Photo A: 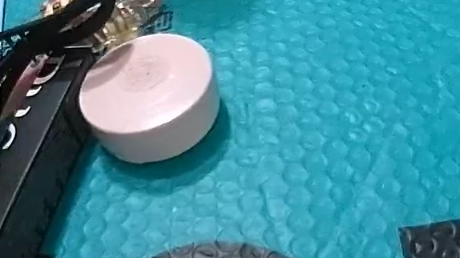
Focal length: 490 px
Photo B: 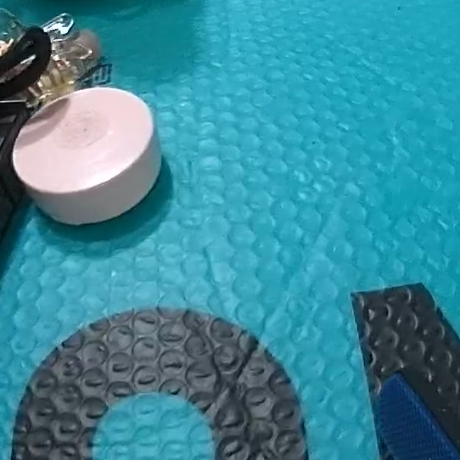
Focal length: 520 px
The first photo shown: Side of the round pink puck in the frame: left.
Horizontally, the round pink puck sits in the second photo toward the left.
